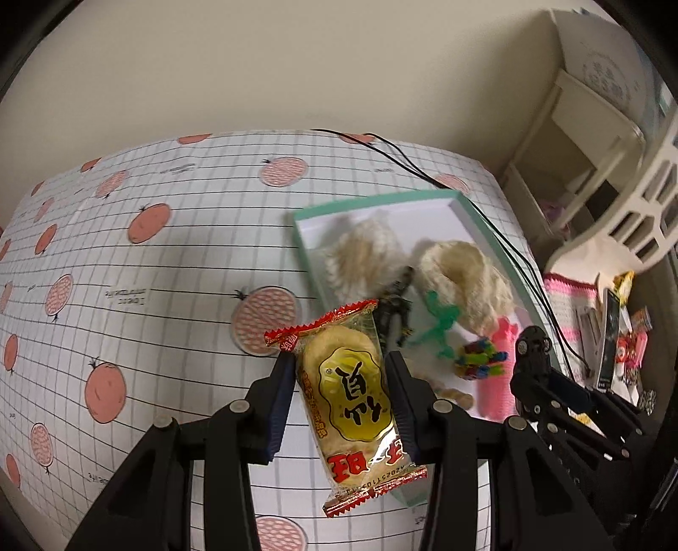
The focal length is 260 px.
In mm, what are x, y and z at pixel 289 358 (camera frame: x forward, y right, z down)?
(109, -21, 29)

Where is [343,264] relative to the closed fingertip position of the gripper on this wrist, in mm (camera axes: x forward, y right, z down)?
(98, 5, -58)

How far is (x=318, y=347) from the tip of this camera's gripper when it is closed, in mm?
23

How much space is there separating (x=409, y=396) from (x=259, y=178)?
330 mm

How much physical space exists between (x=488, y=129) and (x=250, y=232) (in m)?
0.504

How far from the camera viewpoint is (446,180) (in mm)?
371

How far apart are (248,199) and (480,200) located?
354mm

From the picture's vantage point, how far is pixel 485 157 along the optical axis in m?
0.456

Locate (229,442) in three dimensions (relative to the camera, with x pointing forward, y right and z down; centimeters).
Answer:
(6.0, -3.1, 4.3)

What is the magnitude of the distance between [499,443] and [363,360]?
0.067 m

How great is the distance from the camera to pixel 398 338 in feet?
0.695

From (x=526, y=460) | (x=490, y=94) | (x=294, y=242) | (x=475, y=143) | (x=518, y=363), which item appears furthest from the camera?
(x=475, y=143)

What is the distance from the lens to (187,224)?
27.5cm

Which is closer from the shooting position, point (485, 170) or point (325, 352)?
point (325, 352)

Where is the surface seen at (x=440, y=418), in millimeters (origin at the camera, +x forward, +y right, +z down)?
(72, 33, 40)

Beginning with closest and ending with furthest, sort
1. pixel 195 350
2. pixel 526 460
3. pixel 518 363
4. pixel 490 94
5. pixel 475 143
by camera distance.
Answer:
pixel 526 460 → pixel 518 363 → pixel 195 350 → pixel 490 94 → pixel 475 143

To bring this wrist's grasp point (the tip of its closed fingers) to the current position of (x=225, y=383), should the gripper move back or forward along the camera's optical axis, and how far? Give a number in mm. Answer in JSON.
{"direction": "forward", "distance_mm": 74}

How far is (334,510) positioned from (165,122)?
0.620m

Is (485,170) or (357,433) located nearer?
(357,433)

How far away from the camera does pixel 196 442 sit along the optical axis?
2.51 inches

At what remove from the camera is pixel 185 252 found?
25.7cm

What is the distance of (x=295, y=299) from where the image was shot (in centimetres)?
24.9

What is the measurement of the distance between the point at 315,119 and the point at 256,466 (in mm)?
522

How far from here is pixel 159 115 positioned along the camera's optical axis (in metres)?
0.335

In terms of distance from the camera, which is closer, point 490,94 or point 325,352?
point 325,352

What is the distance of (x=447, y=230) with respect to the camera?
0.313m

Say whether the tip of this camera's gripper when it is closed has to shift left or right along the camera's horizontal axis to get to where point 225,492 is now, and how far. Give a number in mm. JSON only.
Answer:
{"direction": "left", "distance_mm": 26}
